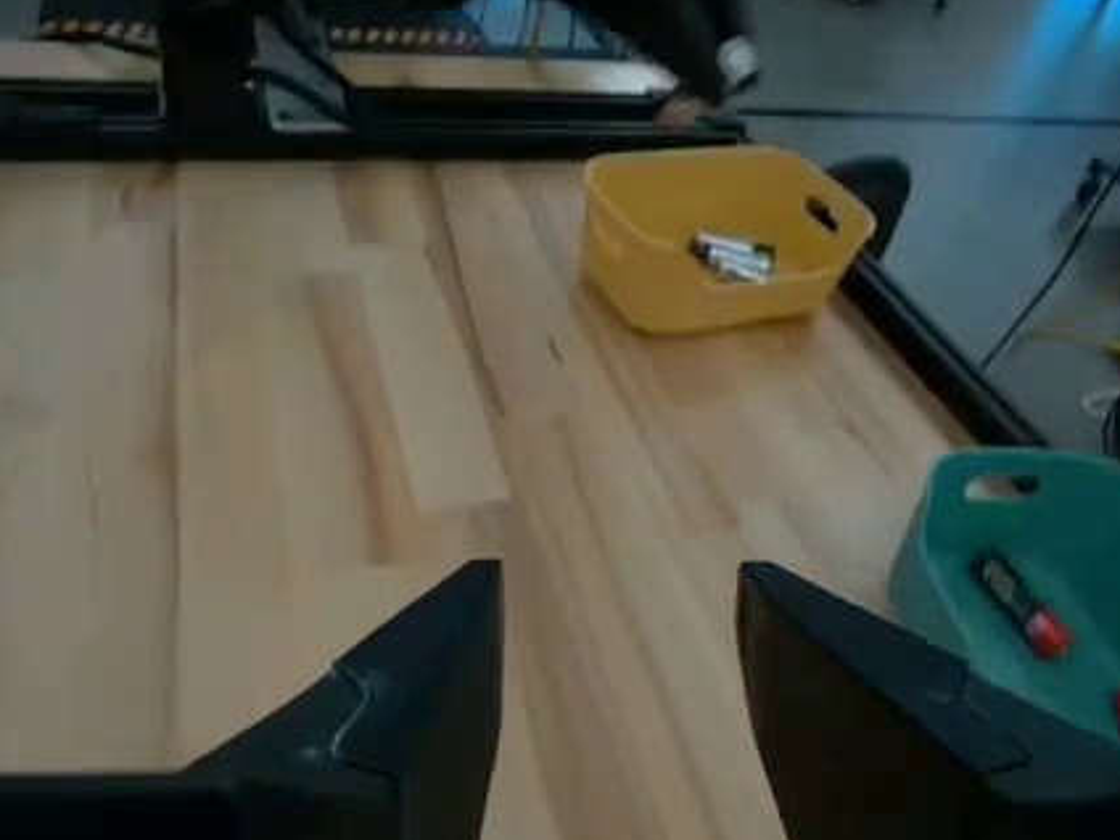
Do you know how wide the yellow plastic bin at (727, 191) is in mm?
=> 164 millimetres
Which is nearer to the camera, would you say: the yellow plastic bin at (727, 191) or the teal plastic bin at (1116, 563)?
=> the teal plastic bin
